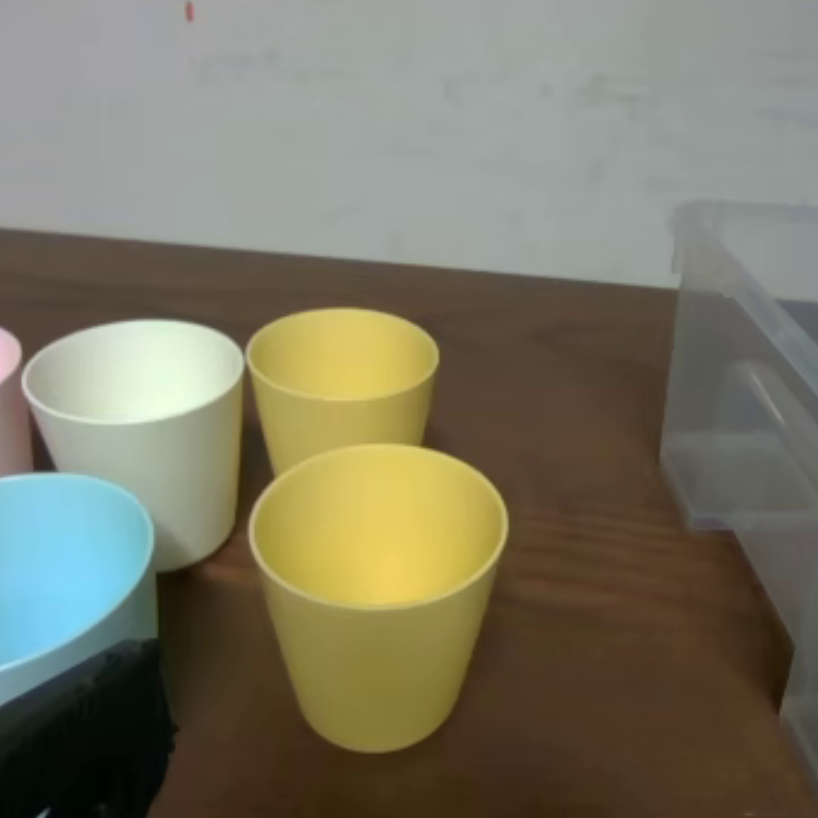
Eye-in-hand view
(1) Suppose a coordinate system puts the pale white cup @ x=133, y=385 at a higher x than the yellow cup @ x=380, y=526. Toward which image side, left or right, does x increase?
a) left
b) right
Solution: a)
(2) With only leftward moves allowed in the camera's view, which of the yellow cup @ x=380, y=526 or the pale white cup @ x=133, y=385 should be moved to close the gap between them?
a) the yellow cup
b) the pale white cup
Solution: a)
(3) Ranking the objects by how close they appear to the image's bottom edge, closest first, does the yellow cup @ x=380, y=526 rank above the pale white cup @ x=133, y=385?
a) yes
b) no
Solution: a)
